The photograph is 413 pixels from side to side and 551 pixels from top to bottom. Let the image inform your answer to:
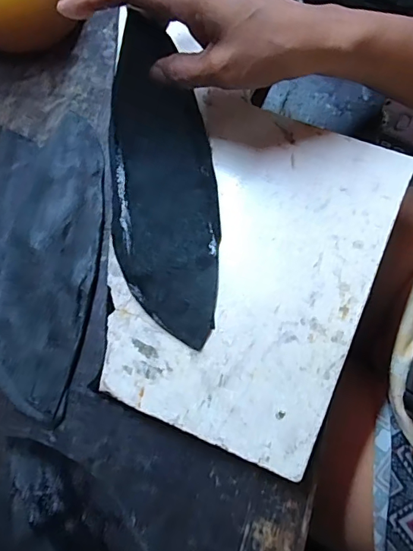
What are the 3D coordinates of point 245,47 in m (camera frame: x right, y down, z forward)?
(0.024, -0.132, 0.254)

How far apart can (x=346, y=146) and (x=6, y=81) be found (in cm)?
28.7

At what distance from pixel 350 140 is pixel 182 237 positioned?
0.137m

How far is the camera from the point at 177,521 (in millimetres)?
284

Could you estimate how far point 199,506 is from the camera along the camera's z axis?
0.928 ft

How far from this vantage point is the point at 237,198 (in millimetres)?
312

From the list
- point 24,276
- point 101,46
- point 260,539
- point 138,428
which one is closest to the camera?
point 260,539

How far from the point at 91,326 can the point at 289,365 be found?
139 millimetres

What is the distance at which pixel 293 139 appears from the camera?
0.317 meters

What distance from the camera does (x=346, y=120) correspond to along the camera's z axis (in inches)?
13.47

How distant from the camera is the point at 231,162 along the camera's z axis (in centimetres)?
32.1

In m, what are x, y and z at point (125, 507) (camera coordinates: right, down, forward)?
(-0.044, 0.134, 0.290)

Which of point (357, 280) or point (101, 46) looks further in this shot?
point (101, 46)

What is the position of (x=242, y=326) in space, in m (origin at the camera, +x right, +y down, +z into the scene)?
(0.025, 0.029, 0.287)

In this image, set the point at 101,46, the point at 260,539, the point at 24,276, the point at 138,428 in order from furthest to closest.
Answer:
the point at 101,46 → the point at 24,276 → the point at 138,428 → the point at 260,539

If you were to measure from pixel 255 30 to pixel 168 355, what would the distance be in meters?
0.198

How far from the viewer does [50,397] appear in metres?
0.315

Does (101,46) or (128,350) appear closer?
(128,350)

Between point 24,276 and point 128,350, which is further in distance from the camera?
point 24,276

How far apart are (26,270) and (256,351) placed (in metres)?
0.175

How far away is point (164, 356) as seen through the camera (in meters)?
0.291

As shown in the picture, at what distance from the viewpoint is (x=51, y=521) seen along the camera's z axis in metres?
0.296

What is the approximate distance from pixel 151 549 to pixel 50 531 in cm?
6.0
